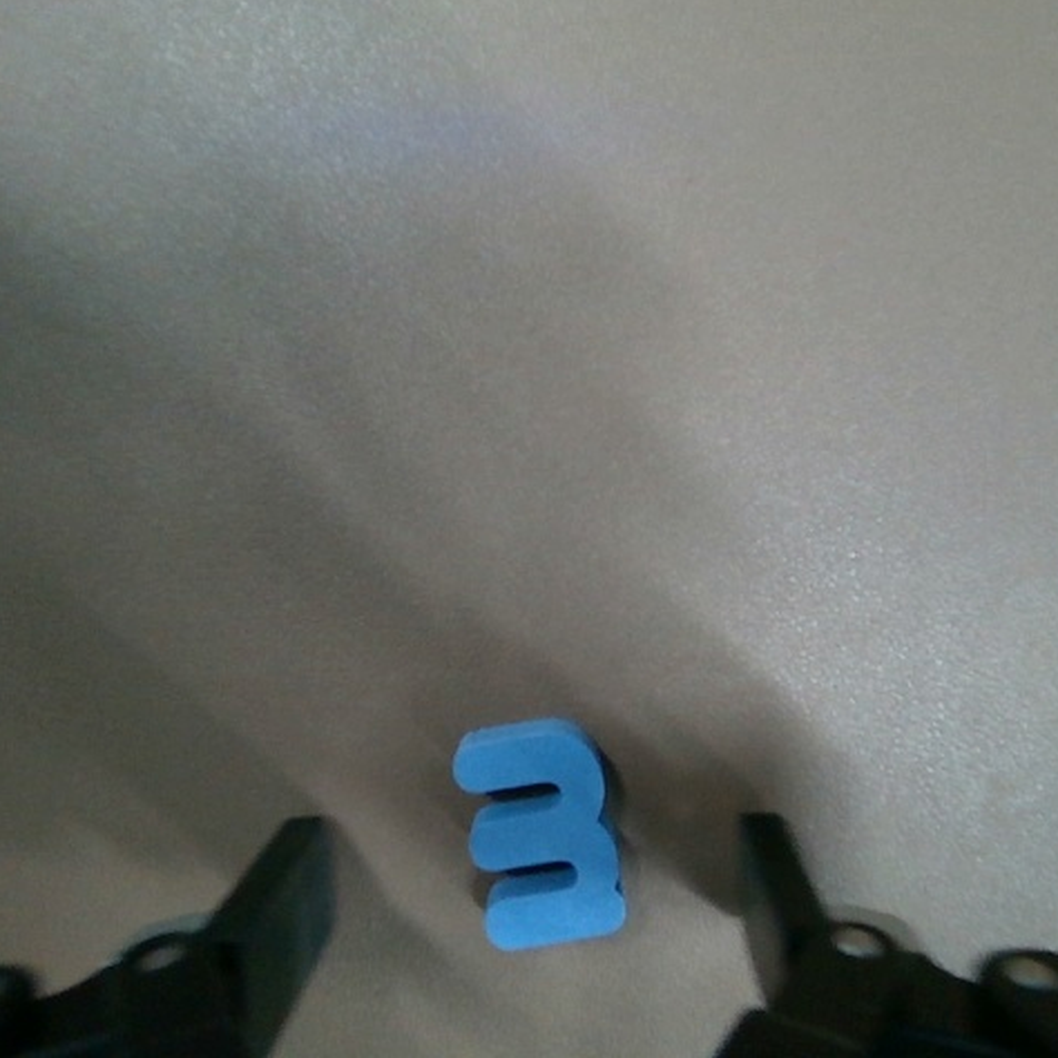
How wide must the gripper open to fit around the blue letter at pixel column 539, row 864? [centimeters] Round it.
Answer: 2
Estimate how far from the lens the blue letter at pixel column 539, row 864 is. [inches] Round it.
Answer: 6
